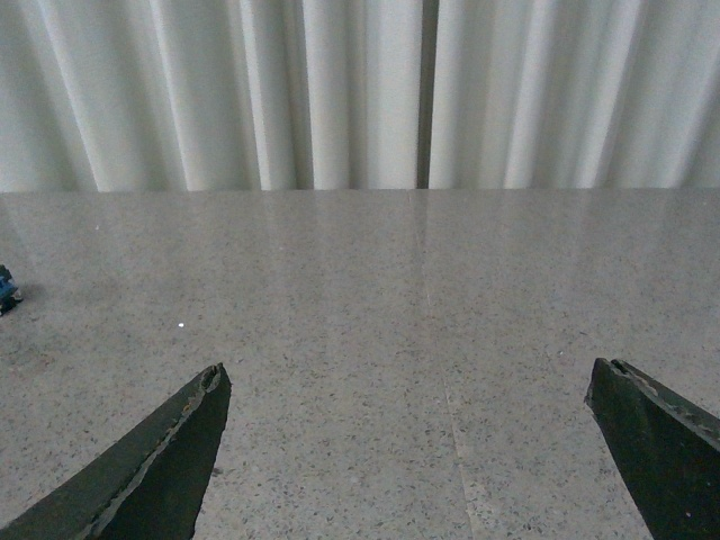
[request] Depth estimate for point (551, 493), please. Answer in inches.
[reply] 9.7 in
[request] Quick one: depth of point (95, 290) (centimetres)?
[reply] 43.3 cm
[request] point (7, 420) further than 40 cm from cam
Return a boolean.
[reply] False
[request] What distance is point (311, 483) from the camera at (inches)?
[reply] 9.9 in
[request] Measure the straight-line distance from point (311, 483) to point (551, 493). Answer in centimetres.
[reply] 13.4 cm
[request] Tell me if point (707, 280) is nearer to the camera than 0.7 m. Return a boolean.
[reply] True
